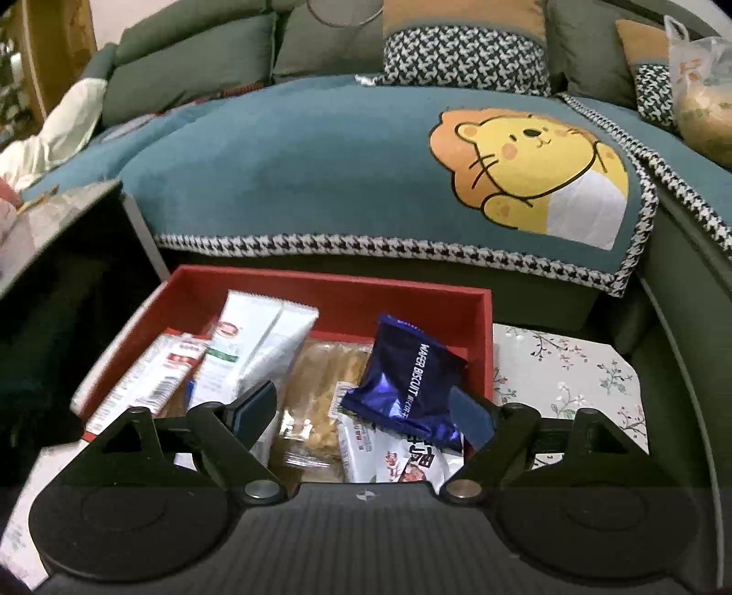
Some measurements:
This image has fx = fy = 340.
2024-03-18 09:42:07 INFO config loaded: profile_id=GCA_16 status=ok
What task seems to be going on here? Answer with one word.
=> Grasping
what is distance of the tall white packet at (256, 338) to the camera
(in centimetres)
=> 20.7cm.
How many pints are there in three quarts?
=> There are six pints in three quarts.
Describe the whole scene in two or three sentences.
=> A red box holding several wrapped packets, including a dark blue wafer biscuit packet, sits on a pale floral surface. Behind it is a dark green sofa with a teal cover that has a cartoon lion on it, along with some cushions. The black fingers of a gripper reach in from the bottom of the view.
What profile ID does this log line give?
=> The profile ID is GCA_16.
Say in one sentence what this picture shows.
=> A black two-fingered gripper is held over an open container of packaged items, with a sofa behind it.
